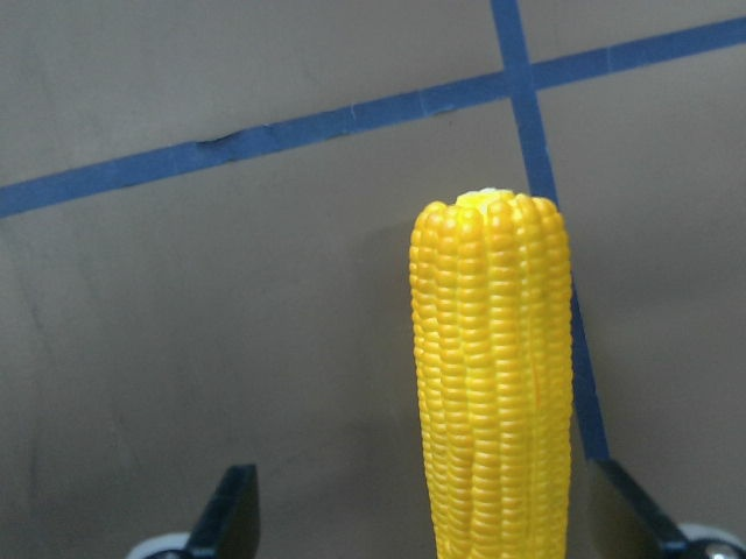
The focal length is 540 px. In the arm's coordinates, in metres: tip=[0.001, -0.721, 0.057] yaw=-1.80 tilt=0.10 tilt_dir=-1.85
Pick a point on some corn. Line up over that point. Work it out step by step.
Corn: pixel (487, 253)
Where the gripper would land: (396, 419)
Gap right in the picture ≈ 0.021 m
Gap up in the picture ≈ 0.065 m
Picture right, in the arm's axes = (cos(yaw), sin(yaw)) = (cos(-1.80), sin(-1.80)) = (-0.227, -0.974)
Picture up, in the arm's axes = (-sin(yaw), cos(yaw)) = (0.974, -0.227)
Move = gap right * picture right + gap up * picture up = 0.021 * (-0.227, -0.974) + 0.065 * (0.974, -0.227) = (0.059, -0.035) m
Goal = tip + move = (0.001, -0.721) + (0.059, -0.035) = (0.060, -0.756) m
Distance to move = sqrt(0.059^2 + (-0.035)^2) = 0.069 m
Already lined up (within 0.02 m)? 0.069 >= 0.02, so no
